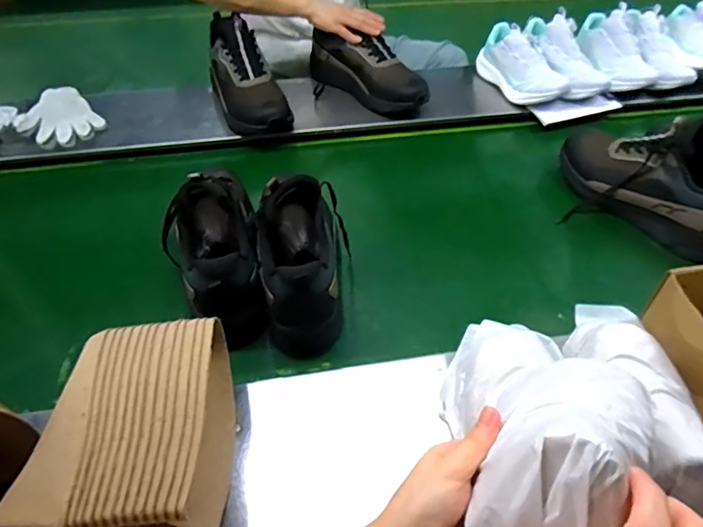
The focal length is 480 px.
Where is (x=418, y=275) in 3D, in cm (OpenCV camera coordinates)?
(10.3, 1.9, 73.5)

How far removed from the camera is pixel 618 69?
102.6 centimetres

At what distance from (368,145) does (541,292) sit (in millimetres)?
469

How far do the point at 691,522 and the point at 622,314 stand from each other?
0.394 metres

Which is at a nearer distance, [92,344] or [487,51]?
[92,344]

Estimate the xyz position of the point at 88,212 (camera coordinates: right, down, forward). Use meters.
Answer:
(-0.490, -0.096, 0.901)

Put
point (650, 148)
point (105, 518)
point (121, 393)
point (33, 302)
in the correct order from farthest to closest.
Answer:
point (33, 302)
point (650, 148)
point (121, 393)
point (105, 518)

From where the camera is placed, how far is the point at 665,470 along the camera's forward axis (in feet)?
1.315

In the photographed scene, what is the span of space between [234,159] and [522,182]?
55.6 centimetres

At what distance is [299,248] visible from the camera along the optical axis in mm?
652

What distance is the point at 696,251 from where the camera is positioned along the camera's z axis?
0.728 meters

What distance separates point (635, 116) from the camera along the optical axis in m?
1.042

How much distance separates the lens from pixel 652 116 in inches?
41.08

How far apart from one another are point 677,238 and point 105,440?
0.801 m

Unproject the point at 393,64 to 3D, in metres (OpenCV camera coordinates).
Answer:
(0.085, -0.401, 0.976)

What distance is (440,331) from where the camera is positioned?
66.2 cm

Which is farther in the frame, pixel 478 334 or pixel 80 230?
pixel 80 230

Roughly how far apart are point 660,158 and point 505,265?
281mm

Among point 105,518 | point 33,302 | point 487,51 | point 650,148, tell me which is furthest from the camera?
point 487,51

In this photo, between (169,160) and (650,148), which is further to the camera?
(169,160)

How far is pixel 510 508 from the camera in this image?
0.270m

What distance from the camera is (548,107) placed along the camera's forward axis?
3.304ft

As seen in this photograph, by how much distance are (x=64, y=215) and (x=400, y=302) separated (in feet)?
2.116
